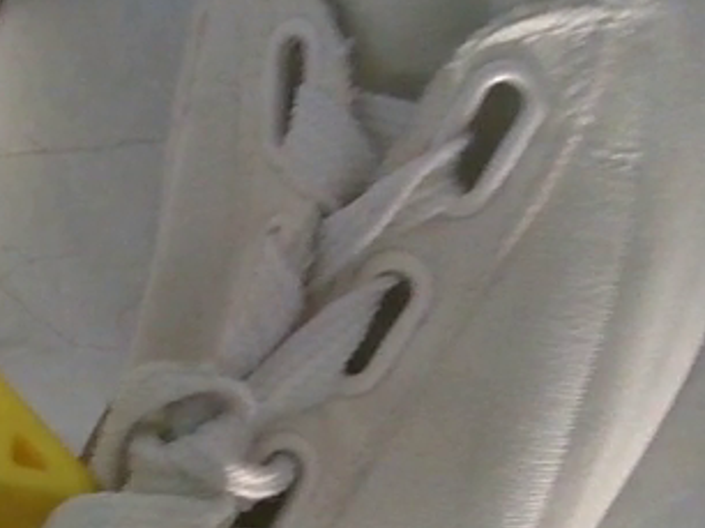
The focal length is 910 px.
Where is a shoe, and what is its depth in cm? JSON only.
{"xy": [475, 97], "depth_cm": 13.3}
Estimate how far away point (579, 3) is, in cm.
12.6
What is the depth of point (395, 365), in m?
0.141
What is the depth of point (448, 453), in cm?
14.0
